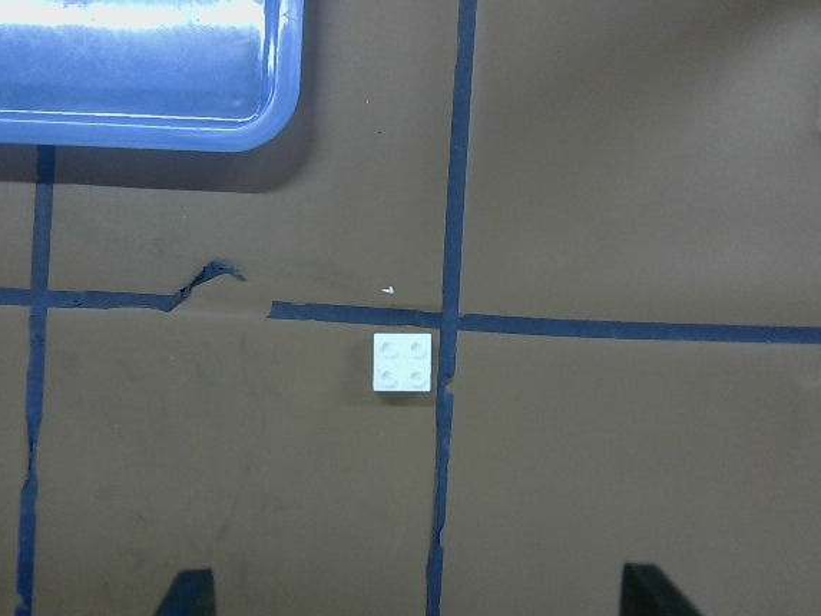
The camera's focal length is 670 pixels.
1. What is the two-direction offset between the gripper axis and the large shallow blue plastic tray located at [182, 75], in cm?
left: 11.8 centimetres and up: 18.7 centimetres
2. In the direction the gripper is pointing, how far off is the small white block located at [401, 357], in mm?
209 millimetres
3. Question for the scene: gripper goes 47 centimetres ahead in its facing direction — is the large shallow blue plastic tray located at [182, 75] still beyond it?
no
